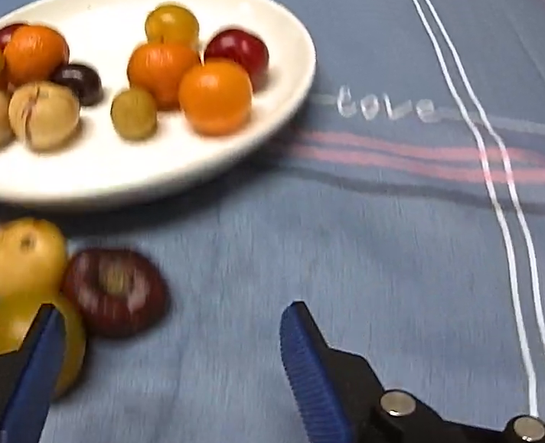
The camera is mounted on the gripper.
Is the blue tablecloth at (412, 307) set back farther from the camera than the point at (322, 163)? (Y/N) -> N
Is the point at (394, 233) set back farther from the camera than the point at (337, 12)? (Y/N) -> N
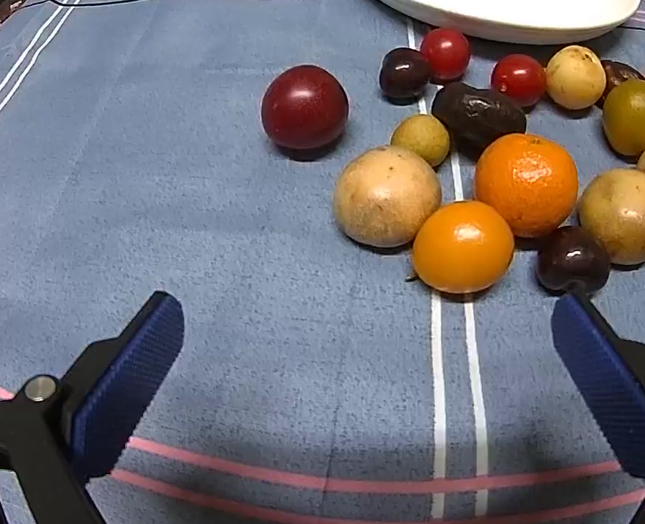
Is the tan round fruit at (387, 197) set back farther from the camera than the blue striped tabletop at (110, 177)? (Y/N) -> N
